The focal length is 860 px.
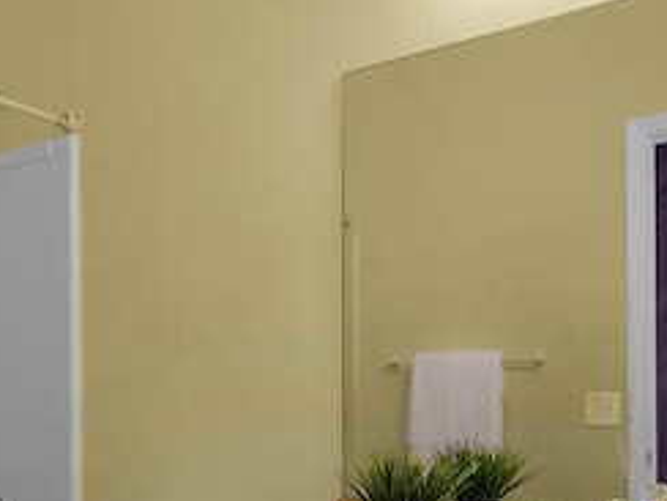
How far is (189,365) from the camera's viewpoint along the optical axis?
6.82ft

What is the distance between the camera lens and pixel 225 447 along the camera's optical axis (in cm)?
199

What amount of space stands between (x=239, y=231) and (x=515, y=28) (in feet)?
2.47

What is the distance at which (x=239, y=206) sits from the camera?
204cm

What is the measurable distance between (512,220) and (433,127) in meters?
0.26

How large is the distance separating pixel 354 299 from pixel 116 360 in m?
0.77

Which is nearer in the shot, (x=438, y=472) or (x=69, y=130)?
(x=438, y=472)

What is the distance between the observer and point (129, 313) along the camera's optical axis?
2215 millimetres

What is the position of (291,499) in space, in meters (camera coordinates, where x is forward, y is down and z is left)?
(1.86, 0.56, 0.10)

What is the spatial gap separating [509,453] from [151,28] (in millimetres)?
1419

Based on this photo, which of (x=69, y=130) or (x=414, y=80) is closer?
(x=414, y=80)

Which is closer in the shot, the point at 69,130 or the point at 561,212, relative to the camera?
the point at 561,212

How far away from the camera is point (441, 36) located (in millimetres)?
1793

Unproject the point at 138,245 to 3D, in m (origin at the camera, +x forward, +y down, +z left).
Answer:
(2.22, -0.01, 0.51)

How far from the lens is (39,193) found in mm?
2440

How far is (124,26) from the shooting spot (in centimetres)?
234

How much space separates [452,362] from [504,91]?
1.72 ft

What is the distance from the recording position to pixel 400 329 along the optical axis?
1742 mm

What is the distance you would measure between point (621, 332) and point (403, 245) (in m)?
0.46

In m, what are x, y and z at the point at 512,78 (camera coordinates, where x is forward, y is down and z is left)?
(1.69, -0.32, -0.33)

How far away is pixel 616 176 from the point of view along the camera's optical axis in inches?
61.8
